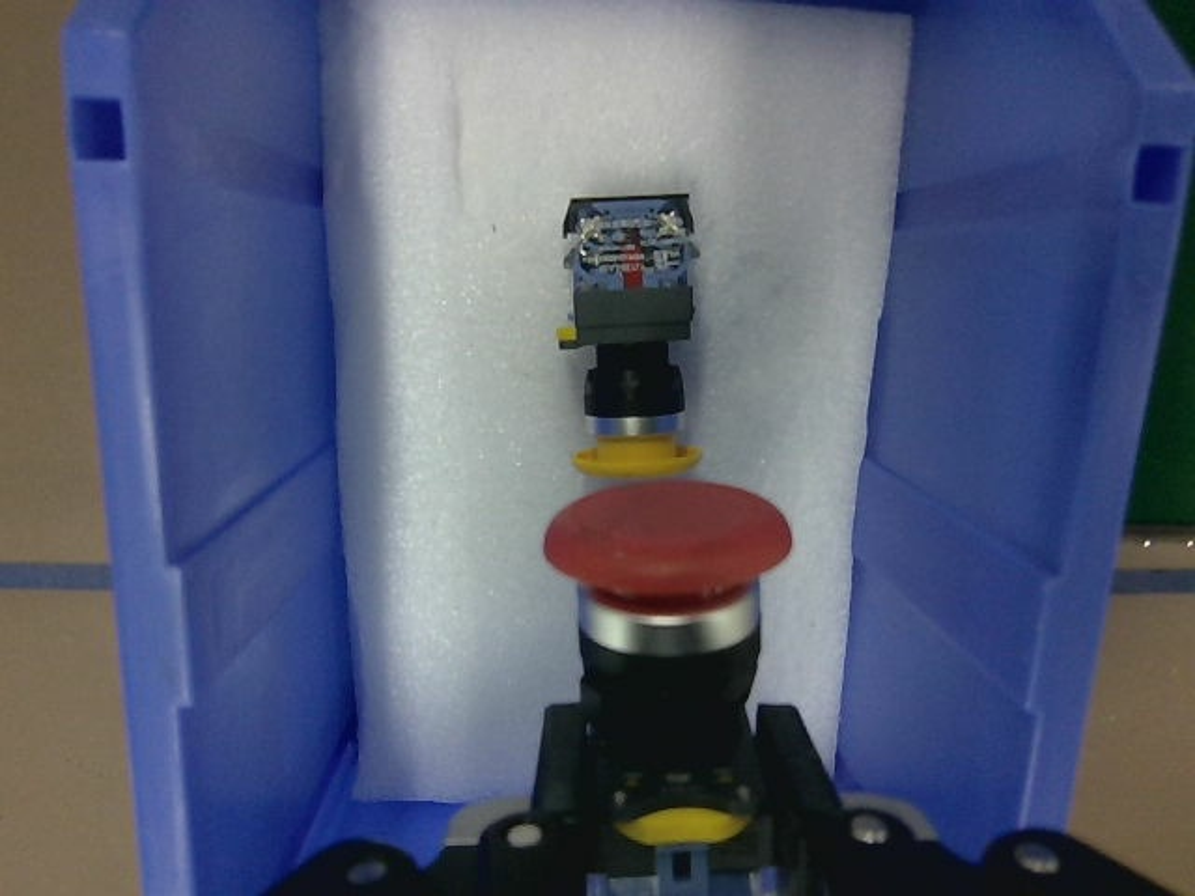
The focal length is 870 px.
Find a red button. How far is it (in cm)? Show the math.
Pixel: (686, 540)
Endpoints: (545, 547), (790, 534)
Span in the image = sqrt((790 - 545)**2 + (547 - 534)**2) = 245 px
True span ~ 3.7 cm
Depth = focal length * true span / span in the image = 870 * 3.7 / 245 = 13.1 cm
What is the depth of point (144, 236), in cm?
15.8
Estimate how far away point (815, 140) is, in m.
0.260
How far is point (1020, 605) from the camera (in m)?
0.188
